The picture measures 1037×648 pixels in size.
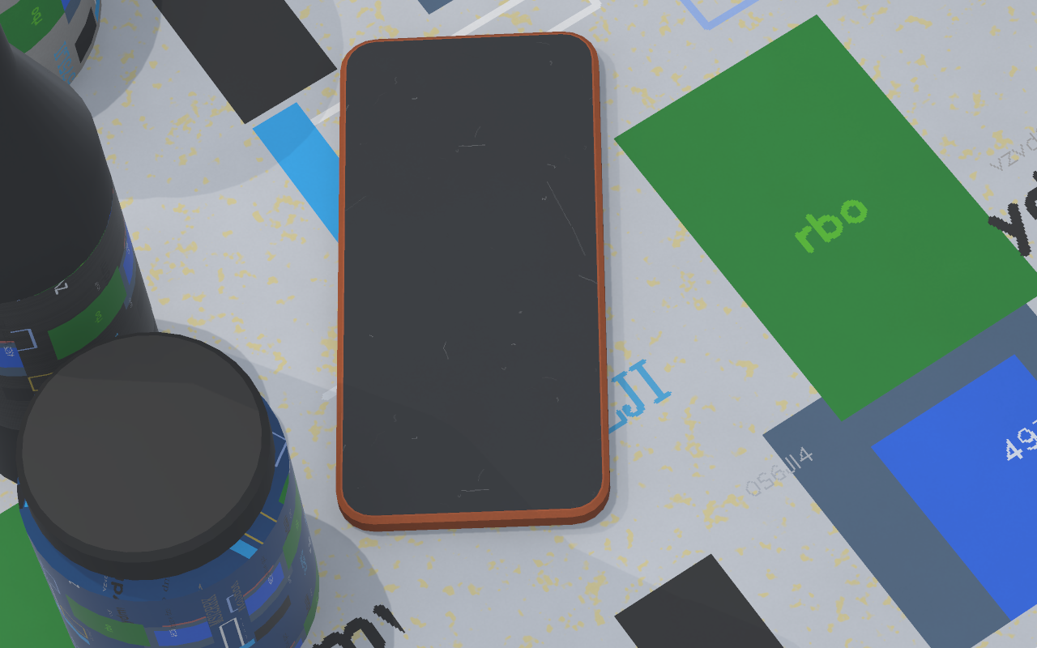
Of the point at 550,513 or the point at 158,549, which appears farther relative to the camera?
the point at 550,513

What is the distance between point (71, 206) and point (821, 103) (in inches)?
10.35

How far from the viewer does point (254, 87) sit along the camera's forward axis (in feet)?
3.758

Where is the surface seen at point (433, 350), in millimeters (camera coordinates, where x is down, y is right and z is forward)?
(8, -24, 1092)

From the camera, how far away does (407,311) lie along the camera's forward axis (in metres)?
1.098

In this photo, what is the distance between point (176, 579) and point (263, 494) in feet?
0.102

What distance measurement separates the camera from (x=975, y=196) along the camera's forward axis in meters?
1.114

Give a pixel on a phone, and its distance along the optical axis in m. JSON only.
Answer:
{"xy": [471, 284], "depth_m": 1.101}

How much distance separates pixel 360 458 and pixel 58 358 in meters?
0.102

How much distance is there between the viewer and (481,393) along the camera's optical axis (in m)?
1.084

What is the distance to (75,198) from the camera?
0.968m

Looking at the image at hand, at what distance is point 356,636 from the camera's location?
3.481ft

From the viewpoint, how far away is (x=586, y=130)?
1.122m

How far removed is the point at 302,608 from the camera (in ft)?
3.417

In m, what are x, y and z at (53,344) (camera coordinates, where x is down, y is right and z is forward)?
(0.005, -0.123, 1.010)

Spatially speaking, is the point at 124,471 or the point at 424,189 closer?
the point at 124,471

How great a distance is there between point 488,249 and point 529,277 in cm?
1.5
